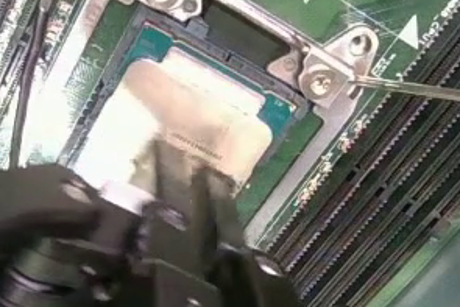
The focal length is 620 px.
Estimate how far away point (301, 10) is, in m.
0.157
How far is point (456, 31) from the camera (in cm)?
15.4
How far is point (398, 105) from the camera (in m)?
0.165
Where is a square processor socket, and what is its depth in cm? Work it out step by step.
Location: (178, 98)
Endpoints: (108, 100), (247, 178)
Span in the image = √((247 − 108)² + (178 − 100)²) = 159 px
Physical span ≈ 4.4 cm
Distance from the camera = focal length × physical span / span in the image = 620 × 4.4 / 159 = 17.2 cm
